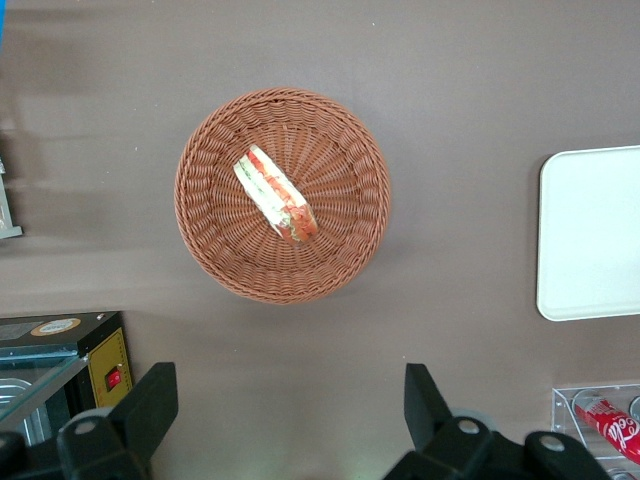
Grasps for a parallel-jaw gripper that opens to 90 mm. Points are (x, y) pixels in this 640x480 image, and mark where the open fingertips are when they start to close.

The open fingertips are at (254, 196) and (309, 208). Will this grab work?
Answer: No

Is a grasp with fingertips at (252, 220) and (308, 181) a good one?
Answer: Yes

